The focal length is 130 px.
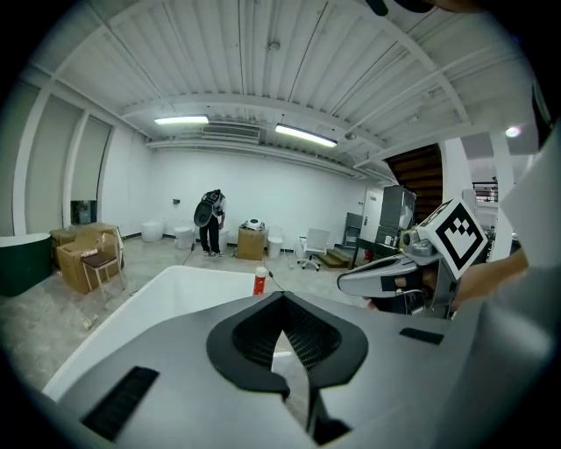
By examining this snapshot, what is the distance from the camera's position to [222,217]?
2.525 m

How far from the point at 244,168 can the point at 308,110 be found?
211.4cm

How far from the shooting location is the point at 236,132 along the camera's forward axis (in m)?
2.475

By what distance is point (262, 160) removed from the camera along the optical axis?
3.334 metres

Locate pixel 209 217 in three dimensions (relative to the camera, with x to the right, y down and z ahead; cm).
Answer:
(-127.6, -16.5, 223.0)

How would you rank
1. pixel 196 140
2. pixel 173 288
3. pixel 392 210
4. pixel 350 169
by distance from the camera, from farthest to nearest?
pixel 350 169 → pixel 196 140 → pixel 392 210 → pixel 173 288

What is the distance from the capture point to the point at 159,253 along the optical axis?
2132mm

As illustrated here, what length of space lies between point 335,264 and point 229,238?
2814mm

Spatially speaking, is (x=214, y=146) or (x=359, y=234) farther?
(x=359, y=234)

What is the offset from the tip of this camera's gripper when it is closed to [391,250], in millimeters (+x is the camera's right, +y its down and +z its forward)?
(1521, 281, 1390)

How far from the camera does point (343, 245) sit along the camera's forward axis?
3888 millimetres

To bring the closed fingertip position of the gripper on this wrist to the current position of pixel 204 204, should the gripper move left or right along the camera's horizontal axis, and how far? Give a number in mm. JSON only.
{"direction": "left", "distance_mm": 1404}

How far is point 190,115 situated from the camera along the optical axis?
5.535ft

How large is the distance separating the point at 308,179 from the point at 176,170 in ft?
12.135

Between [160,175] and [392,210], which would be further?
[160,175]

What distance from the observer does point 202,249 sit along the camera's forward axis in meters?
2.870

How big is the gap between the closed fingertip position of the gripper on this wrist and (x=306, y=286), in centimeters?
219.1

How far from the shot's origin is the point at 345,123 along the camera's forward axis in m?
1.882

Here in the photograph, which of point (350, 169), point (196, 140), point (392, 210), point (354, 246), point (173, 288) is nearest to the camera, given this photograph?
point (173, 288)

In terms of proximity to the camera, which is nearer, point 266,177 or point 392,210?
point 392,210

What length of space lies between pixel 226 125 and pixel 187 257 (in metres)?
2.844

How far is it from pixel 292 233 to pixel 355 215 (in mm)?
2105

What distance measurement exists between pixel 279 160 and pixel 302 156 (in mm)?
690

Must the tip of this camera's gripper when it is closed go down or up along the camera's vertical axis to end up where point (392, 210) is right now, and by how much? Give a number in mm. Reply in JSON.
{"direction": "up", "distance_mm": 366}

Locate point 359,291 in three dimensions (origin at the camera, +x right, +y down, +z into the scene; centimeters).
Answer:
(10.0, 8.3, 14.3)

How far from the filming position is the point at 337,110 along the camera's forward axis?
1.724m

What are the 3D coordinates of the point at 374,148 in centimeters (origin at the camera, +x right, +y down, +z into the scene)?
(216.2, -178.3, 240.6)
